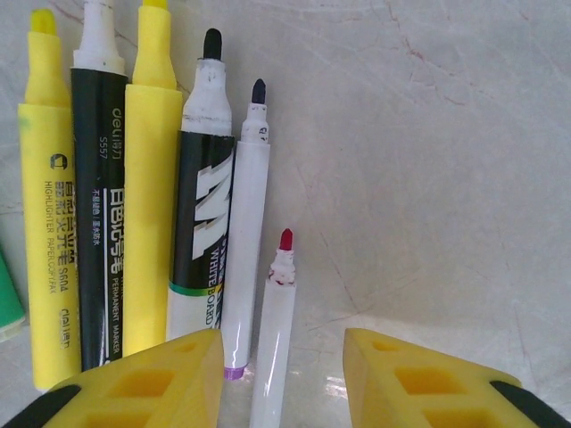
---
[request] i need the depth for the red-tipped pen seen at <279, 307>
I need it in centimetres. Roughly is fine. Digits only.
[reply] 10
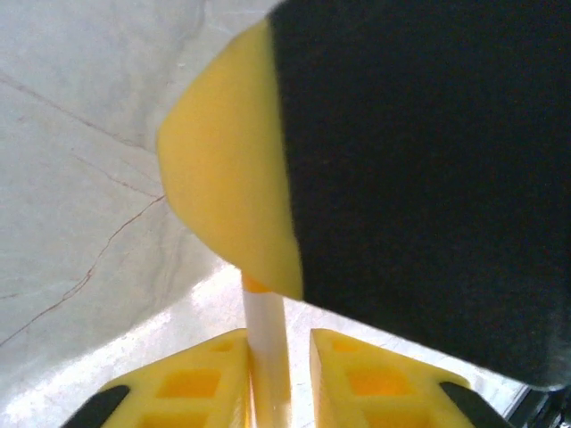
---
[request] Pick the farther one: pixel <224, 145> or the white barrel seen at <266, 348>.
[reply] white barrel seen at <266, 348>
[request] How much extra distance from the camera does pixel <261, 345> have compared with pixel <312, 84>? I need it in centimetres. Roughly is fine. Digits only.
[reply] 4
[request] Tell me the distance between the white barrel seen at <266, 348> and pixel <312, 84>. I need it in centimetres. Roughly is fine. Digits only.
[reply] 6
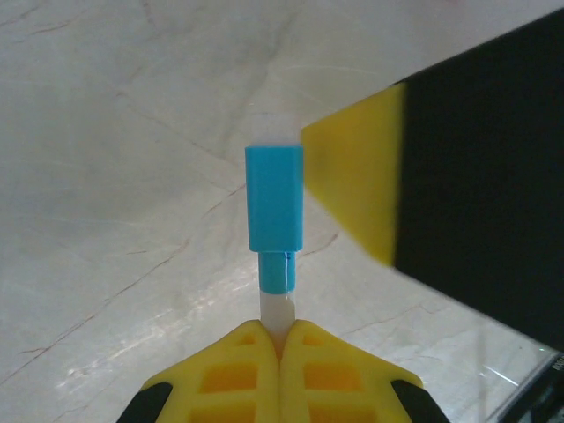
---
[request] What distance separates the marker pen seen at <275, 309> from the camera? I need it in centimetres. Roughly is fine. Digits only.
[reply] 8
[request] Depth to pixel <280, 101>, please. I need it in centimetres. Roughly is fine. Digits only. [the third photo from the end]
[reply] 10
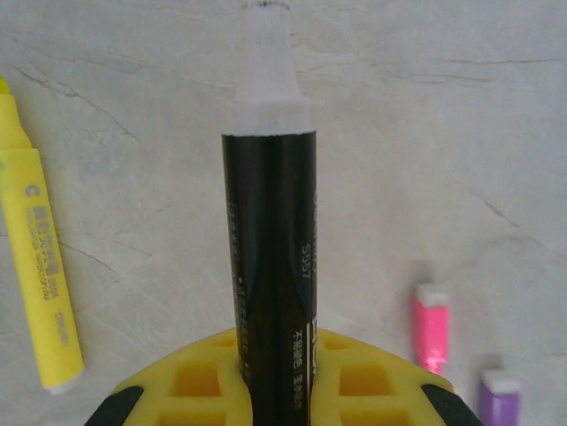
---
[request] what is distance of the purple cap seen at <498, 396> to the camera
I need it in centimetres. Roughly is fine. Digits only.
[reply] 15
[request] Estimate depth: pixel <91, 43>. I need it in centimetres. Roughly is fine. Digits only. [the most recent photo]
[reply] 13
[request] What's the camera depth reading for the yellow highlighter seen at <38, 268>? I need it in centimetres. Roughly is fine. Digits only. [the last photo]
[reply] 13
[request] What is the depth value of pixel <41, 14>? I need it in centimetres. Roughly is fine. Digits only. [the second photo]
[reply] 7
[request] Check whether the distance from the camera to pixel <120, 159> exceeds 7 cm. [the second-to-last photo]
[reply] yes
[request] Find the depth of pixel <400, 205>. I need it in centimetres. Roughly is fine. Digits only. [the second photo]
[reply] 4
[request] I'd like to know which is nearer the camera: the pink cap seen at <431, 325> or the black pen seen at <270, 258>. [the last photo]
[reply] black pen
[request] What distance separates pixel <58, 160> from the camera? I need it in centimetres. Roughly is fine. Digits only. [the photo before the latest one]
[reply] 11
